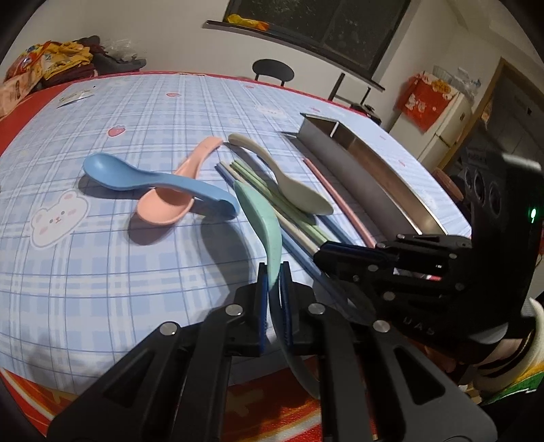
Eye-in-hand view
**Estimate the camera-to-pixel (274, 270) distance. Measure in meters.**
0.111 metres

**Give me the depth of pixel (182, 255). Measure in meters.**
0.131 metres

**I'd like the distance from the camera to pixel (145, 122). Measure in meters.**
0.219 metres

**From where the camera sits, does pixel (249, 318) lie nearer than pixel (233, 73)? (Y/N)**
Y

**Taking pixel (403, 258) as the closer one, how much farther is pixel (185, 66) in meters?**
0.759 metres

